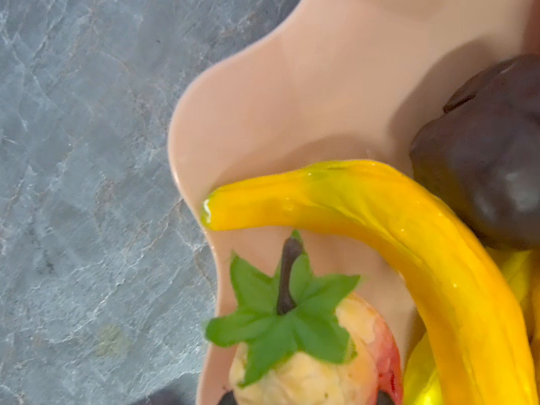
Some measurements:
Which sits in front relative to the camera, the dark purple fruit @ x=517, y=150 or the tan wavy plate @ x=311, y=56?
the dark purple fruit

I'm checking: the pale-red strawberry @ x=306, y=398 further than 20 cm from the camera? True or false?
false

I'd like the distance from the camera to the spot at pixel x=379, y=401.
8.2 cm

